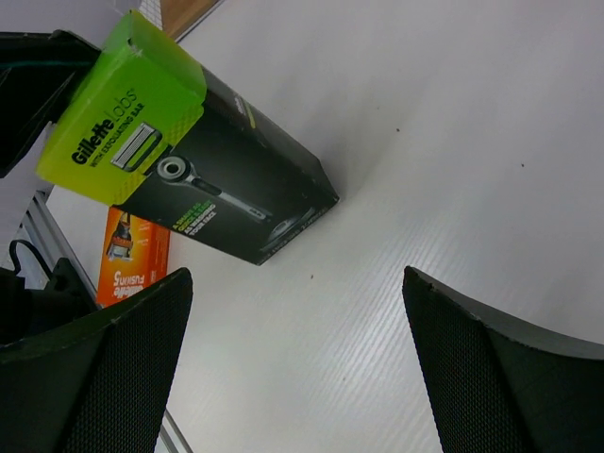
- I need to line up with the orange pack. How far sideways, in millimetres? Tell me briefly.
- 188 mm left, roughly.
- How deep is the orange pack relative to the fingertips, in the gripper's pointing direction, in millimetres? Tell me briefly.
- 179 mm along the approach axis.
